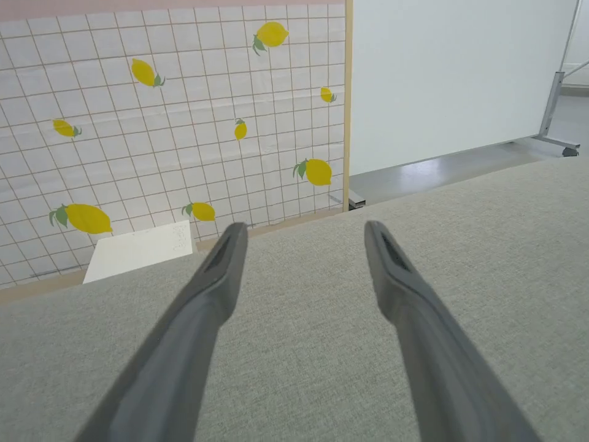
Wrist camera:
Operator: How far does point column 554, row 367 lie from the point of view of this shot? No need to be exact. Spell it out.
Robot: one hundred seventy-six millimetres
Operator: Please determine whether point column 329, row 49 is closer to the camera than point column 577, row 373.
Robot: no
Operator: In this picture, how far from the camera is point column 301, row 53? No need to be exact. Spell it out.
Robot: six hundred eighty-six millimetres
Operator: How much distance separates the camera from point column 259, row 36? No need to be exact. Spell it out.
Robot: six hundred forty millimetres
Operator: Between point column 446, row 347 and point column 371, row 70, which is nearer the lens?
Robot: point column 446, row 347
